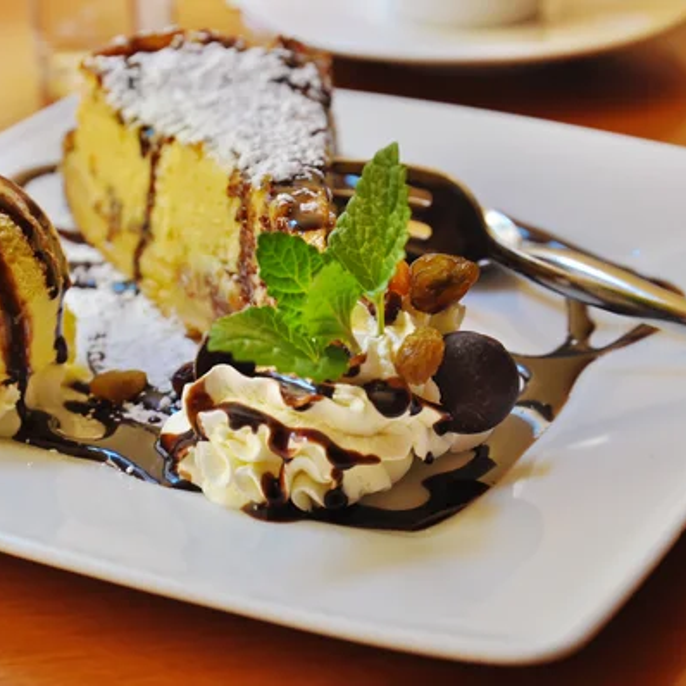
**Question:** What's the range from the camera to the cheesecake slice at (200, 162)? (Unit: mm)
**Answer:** The depth is 428 millimeters.

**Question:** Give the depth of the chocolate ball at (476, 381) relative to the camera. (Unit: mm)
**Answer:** It's about 345 millimeters away.

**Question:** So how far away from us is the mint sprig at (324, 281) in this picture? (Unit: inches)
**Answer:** Close to 13.2 inches.

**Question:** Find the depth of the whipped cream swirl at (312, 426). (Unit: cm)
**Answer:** It's about 33.0 centimeters away.

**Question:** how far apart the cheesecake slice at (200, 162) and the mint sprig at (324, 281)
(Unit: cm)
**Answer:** Just about 10.1 centimeters.

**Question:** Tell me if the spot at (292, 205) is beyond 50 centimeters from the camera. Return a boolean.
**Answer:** False

